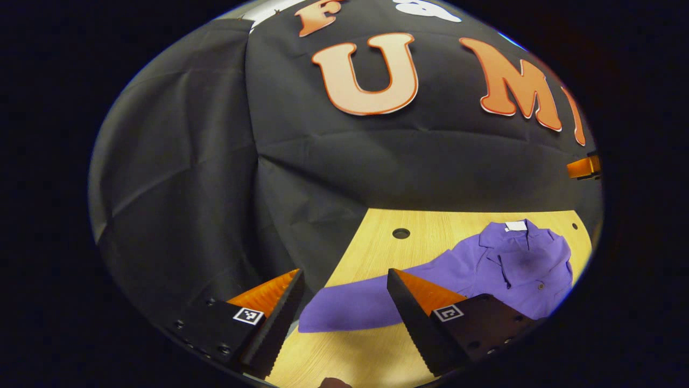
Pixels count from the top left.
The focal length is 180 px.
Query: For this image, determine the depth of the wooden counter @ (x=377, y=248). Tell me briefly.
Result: Somewhere near 45.3 cm.
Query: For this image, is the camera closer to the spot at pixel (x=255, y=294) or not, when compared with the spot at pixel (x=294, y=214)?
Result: Yep
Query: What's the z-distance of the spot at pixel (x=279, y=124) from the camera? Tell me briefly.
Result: Around 56.9 cm.
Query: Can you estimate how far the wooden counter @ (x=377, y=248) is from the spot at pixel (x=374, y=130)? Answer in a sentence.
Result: They're about 38.8 cm apart.
